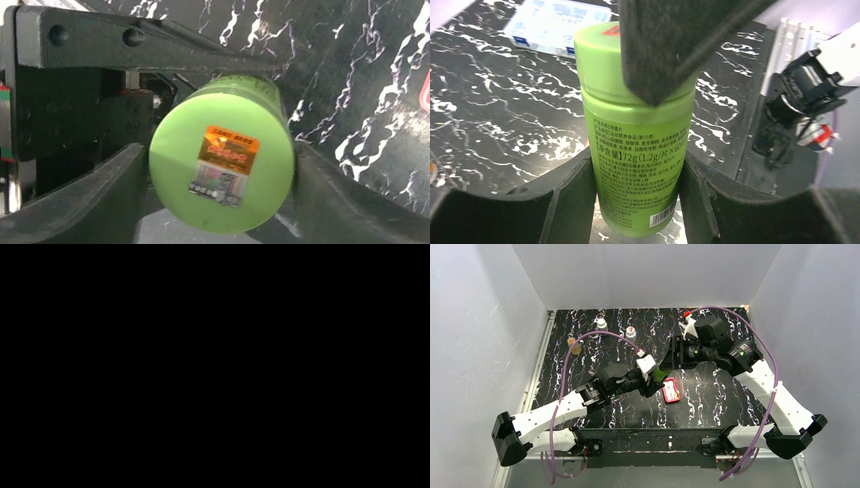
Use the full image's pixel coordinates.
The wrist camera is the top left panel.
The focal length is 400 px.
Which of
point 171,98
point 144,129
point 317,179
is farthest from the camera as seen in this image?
point 171,98

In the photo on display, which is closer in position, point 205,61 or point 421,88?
point 205,61

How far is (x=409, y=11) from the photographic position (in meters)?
0.377

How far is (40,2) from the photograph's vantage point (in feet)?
2.433

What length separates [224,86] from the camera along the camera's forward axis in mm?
156

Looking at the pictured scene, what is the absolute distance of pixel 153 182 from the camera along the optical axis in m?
0.144

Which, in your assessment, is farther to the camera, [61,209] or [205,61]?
[205,61]

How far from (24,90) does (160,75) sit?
16.79 inches

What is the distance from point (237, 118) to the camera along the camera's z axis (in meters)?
0.133

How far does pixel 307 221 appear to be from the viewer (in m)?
0.121

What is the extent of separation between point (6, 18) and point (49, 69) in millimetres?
26

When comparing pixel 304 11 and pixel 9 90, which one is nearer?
pixel 9 90

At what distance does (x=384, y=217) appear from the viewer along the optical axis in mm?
81

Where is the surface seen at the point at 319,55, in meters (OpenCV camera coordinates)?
(0.115, -0.073, 0.438)

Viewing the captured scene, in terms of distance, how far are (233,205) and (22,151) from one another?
0.285ft

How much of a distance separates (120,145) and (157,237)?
464mm

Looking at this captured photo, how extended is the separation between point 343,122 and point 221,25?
19.3 centimetres

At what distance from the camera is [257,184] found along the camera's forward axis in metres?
0.138

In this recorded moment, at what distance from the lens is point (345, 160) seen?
441 millimetres

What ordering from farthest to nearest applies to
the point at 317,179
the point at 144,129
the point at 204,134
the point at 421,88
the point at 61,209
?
the point at 421,88 > the point at 144,129 > the point at 204,134 > the point at 317,179 > the point at 61,209

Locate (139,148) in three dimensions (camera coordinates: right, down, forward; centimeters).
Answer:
(-2.5, 0.9, 13.9)

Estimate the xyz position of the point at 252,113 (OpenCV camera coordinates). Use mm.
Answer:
(12, -3, 132)

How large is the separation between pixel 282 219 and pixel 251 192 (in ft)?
1.250
